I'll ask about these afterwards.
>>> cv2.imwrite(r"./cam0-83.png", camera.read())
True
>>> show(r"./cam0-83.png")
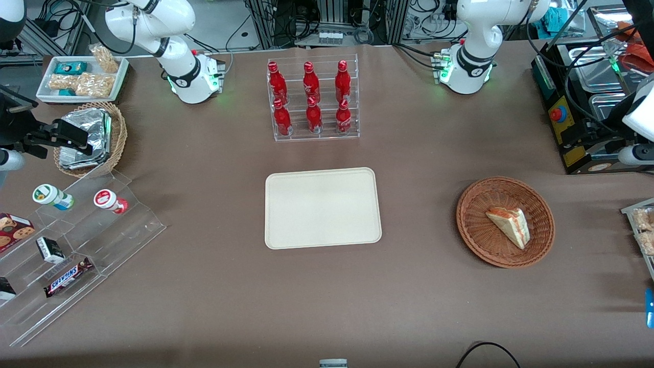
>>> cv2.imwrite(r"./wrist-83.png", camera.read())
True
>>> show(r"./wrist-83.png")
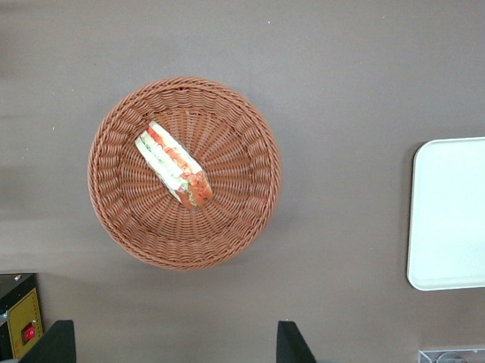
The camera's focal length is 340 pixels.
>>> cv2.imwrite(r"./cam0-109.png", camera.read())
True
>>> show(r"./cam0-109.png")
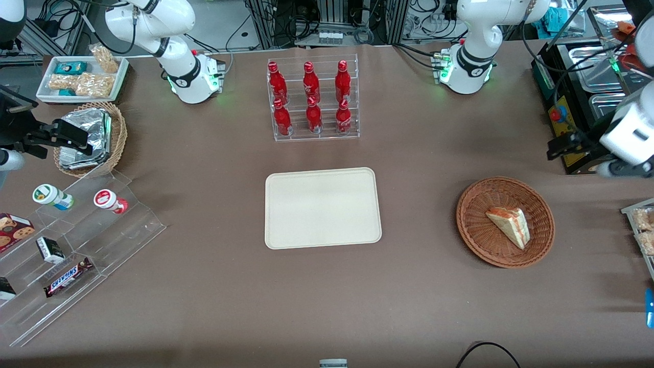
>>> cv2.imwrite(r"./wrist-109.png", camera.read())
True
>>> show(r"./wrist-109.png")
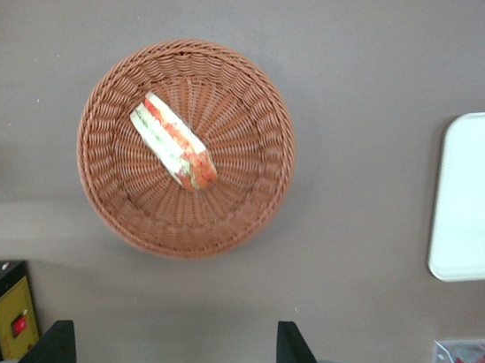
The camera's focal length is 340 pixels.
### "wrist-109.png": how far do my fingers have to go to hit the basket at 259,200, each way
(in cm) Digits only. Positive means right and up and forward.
(9.5, 1.9, 34.3)

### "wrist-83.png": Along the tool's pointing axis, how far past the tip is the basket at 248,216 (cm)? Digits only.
39.7

